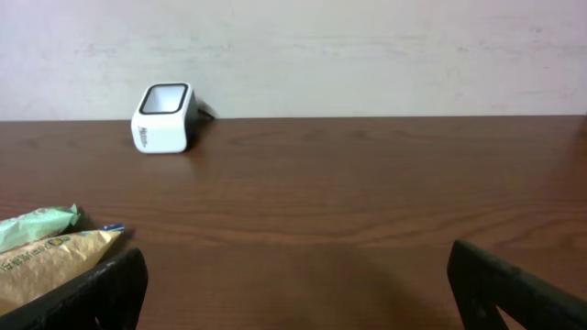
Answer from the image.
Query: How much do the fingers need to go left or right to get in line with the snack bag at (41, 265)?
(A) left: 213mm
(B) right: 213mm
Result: (A)
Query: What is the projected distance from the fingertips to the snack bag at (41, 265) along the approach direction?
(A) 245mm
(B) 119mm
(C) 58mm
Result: (B)
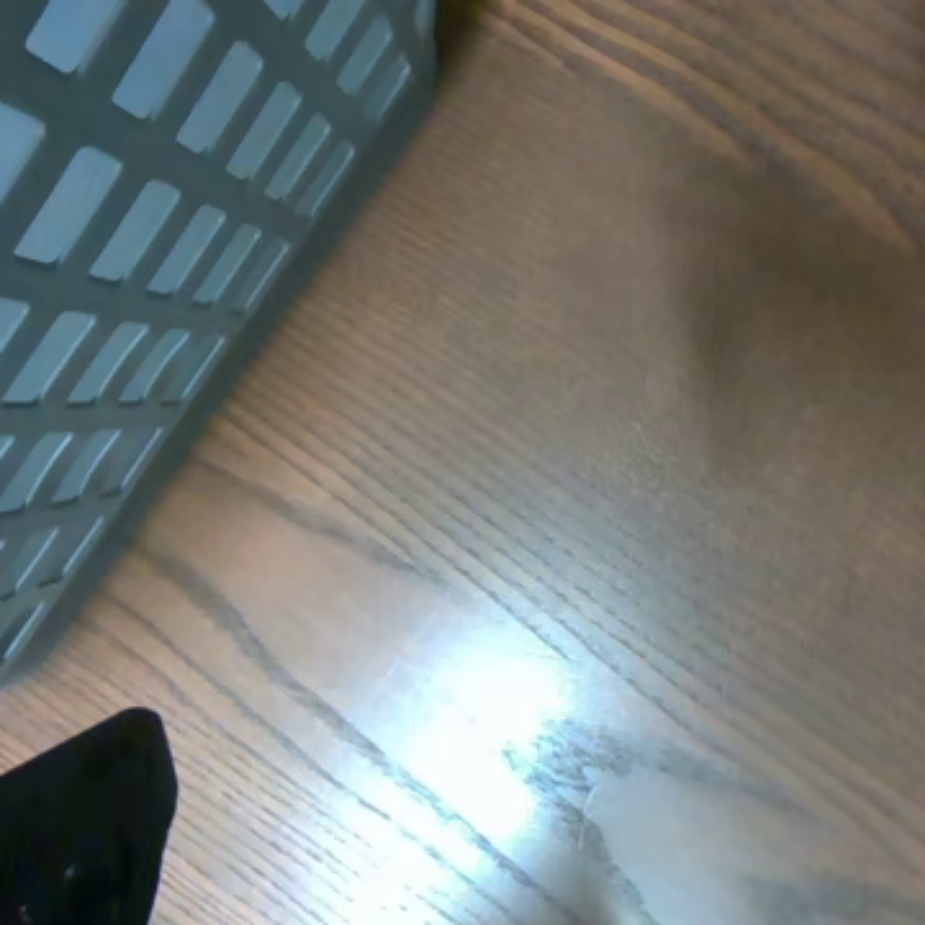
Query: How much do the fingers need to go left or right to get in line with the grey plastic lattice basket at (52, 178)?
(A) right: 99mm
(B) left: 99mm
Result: (B)
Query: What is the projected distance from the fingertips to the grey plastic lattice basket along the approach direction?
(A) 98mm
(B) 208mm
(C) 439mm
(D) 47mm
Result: (A)
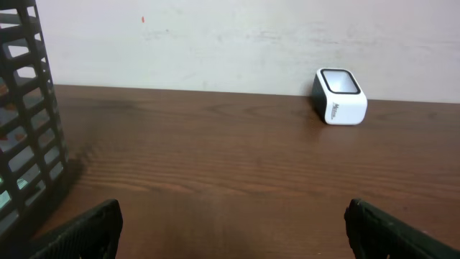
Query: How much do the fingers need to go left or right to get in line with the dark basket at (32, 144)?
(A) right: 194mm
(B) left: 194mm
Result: (B)
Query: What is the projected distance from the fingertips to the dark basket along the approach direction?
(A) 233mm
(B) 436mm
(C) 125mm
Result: (C)
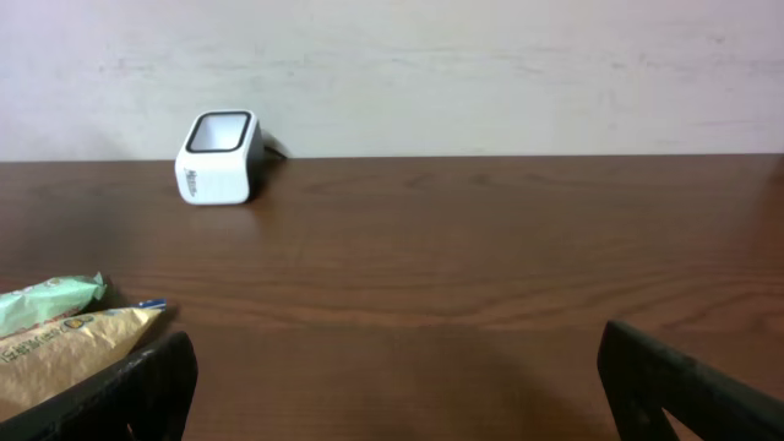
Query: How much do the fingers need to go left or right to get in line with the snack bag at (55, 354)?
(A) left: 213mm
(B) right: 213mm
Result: (A)
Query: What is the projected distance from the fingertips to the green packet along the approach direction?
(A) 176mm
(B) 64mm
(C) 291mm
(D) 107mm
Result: (A)
